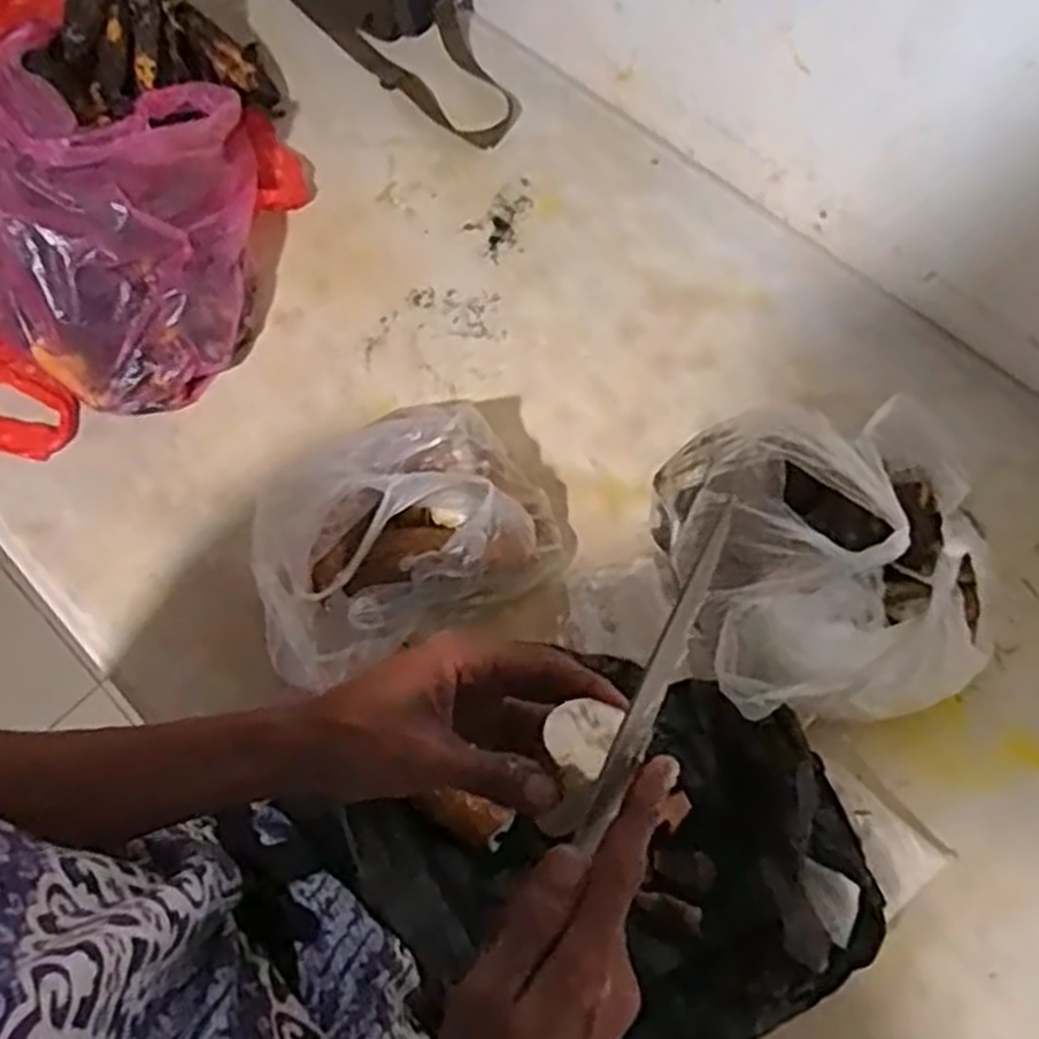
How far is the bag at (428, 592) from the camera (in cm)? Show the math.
Opposite edges: (268, 653), (566, 513)
True size ≈ 26.4 cm
Size in the image = √((566 − 268)² + (653 − 513)²) = 329 px
Focal length ≈ 900 px
Depth = focal length × true size ÷ size in the image = 900 × 26.4 ÷ 329 = 72.2 cm
